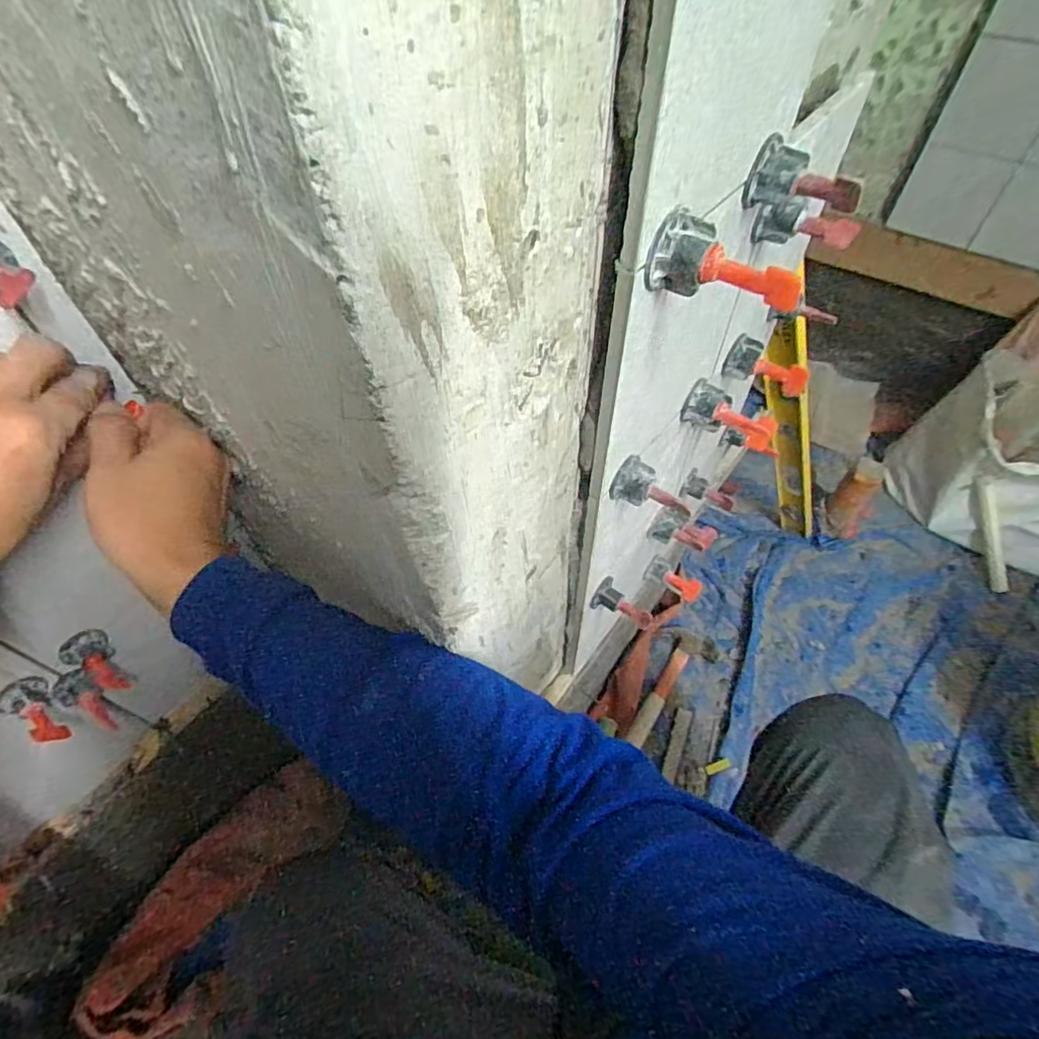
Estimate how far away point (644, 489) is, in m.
0.340
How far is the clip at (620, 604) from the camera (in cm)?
47.4
